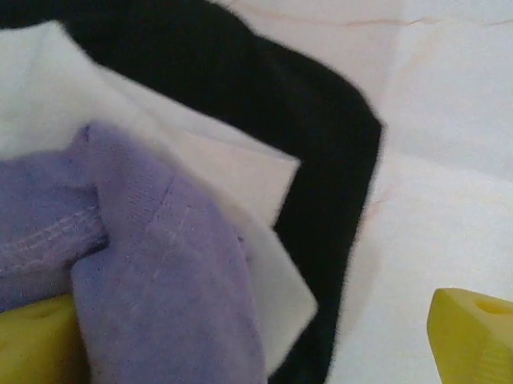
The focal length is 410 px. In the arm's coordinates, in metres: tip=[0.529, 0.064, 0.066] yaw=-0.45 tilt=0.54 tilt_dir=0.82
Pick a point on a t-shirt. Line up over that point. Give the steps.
T-shirt: at (161, 274)
Spot straight below the gripper: (244, 272)
Offset right in the image: about -0.022 m
Offset up in the image: about 0.013 m
Image right, in the arm's axes = (cos(yaw), sin(yaw)) = (cos(-0.45), sin(-0.45)) = (0.900, -0.435)
Image up, in the arm's axes = (-sin(yaw), cos(yaw)) = (0.435, 0.900)
Move = offset right * image right + offset up * image up = -0.022 * (0.900, -0.435) + 0.013 * (0.435, 0.900) = (-0.014, 0.021) m
Target = tip + move = (0.529, 0.064) + (-0.014, 0.021) = (0.515, 0.085) m
Distance to move = sqrt((-0.014)^2 + 0.021^2) = 0.025 m
Lined up already (within 0.02 m)? 0.025 >= 0.02, so no
